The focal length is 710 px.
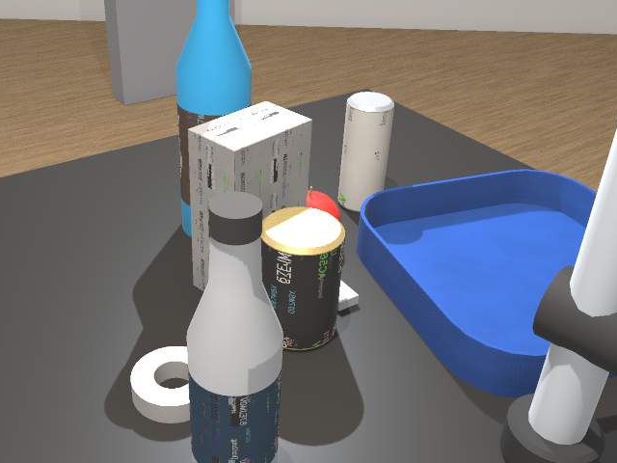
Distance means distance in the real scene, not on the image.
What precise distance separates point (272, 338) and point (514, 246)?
452 millimetres

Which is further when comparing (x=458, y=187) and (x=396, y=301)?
(x=458, y=187)

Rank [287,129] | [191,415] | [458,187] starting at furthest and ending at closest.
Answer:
1. [458,187]
2. [287,129]
3. [191,415]

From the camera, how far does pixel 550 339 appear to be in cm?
48.3

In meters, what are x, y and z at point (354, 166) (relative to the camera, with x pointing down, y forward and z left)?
(-0.074, 0.813, -0.052)

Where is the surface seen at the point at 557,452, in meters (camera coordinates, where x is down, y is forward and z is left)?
(0.156, 0.510, -0.176)

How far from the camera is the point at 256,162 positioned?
61.2cm

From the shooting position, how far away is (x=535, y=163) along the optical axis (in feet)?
8.312

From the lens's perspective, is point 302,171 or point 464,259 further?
point 464,259

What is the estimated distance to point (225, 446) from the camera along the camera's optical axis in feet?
1.475

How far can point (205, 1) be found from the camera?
659 millimetres

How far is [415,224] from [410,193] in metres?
0.038

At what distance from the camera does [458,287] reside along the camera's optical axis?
2.379 ft

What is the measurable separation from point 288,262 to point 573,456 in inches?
9.94

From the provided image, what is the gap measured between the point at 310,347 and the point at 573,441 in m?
0.224

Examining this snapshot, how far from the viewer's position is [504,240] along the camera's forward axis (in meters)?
0.807

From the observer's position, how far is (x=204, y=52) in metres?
0.671

